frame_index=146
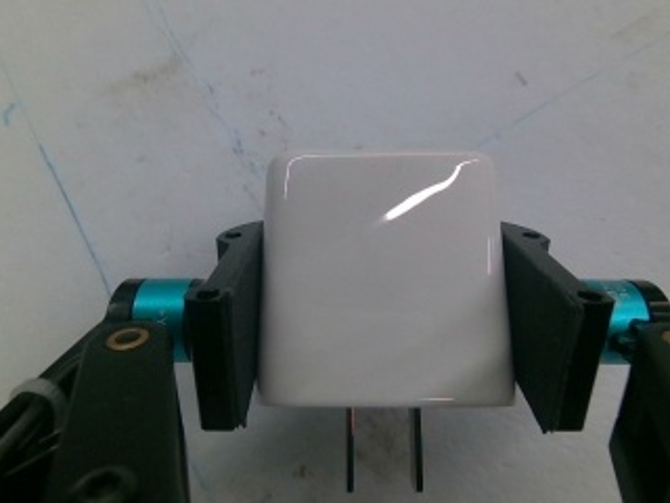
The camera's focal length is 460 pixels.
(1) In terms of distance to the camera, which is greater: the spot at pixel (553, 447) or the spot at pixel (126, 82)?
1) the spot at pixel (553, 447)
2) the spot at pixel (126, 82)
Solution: 2
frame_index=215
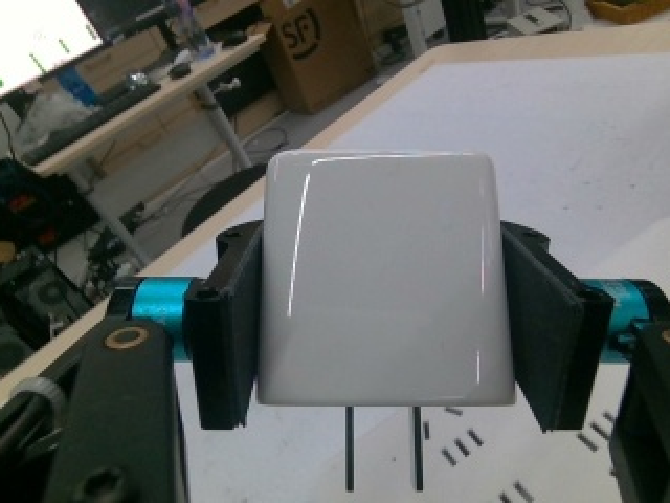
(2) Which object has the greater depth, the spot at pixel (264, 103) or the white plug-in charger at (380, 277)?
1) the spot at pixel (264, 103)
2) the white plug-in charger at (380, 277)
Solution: 1
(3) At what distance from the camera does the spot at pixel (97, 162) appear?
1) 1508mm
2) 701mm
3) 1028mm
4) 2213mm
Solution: 4
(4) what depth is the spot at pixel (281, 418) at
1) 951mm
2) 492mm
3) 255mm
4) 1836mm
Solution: 3
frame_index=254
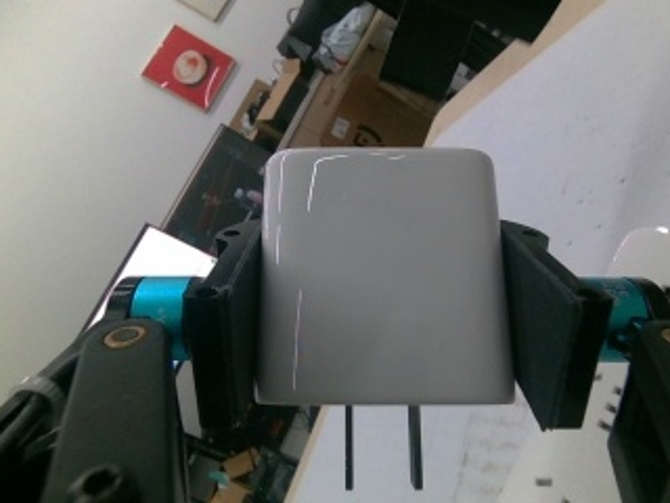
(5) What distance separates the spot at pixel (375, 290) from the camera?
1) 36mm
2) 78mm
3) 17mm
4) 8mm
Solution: 2
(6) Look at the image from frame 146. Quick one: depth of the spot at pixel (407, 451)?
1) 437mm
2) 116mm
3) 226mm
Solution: 2
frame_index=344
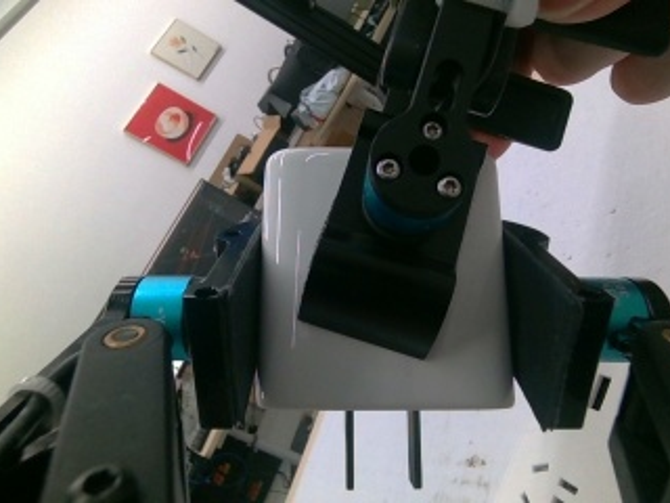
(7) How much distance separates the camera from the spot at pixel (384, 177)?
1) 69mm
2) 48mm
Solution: 1
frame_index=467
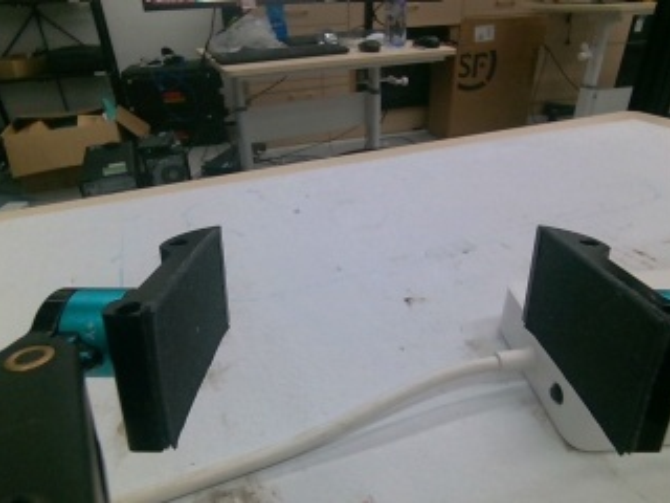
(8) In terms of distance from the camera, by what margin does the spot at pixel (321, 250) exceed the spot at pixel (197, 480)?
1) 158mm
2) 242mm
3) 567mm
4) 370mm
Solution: 1
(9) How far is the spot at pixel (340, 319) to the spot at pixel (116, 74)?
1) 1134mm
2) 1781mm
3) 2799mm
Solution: 3
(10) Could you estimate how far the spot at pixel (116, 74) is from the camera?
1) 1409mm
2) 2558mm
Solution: 2
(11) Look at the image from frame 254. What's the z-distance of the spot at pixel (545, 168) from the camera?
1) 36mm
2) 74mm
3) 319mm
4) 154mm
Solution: 3
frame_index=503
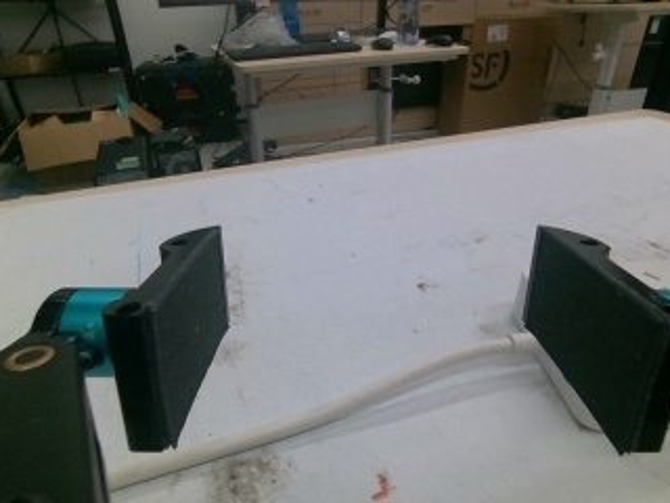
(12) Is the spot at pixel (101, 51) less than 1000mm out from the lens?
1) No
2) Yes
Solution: 1
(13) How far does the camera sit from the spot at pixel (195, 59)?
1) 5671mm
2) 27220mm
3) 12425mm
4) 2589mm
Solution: 4
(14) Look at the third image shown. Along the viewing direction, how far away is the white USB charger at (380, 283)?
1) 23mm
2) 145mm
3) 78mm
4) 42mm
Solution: 3
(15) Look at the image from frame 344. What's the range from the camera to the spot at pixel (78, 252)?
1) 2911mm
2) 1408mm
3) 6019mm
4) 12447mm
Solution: 1
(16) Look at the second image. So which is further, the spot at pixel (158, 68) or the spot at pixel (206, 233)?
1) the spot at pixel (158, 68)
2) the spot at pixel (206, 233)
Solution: 1
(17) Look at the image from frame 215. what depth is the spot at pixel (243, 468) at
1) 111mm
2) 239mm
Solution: 2
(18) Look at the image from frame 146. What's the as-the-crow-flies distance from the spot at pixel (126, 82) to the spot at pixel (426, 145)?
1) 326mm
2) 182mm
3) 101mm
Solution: 3
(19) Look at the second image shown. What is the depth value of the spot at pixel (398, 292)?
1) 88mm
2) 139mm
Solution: 1
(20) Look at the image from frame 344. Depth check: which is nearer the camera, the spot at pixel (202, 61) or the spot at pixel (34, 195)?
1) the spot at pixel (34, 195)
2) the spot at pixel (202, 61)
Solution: 1
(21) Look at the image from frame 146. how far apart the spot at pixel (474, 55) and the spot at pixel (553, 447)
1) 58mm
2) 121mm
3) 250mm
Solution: 2
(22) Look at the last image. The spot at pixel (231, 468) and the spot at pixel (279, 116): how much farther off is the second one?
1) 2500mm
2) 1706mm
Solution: 2
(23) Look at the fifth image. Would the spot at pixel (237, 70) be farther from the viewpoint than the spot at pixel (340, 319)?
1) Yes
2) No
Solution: 1
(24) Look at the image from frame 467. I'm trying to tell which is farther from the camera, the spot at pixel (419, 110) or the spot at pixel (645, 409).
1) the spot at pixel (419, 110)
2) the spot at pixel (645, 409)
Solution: 1
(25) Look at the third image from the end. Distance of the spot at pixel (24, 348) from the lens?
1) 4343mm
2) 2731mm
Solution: 2
